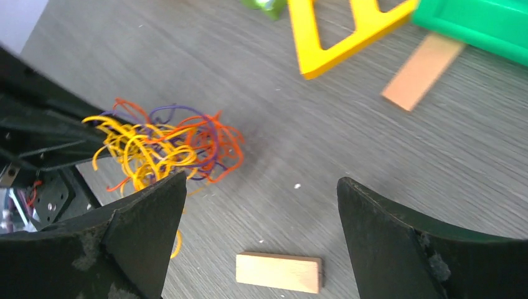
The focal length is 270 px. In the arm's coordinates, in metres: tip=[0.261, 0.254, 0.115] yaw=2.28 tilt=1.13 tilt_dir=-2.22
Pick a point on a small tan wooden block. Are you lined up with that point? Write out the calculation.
Small tan wooden block: at (279, 271)
Going straight down, the gripper lands at: (309, 190)
Offset right in the image ≈ -0.023 m
Offset up in the image ≈ -0.067 m
Image right, in the arm's axes = (cos(yaw), sin(yaw)) = (cos(2.28), sin(2.28)) = (-0.651, 0.759)
Image up, in the arm's axes = (-sin(yaw), cos(yaw)) = (-0.759, -0.651)
Move = offset right · image right + offset up · image up = -0.023 · (-0.651, 0.759) + (-0.067) · (-0.759, -0.651) = (0.066, 0.026) m
Target = tip + move = (0.261, 0.254) + (0.066, 0.026) = (0.327, 0.280) m
Distance to move = √(0.066² + 0.026²) = 0.071 m
Lined up (within 0.02 m)? 0.071 ≥ 0.02, so no
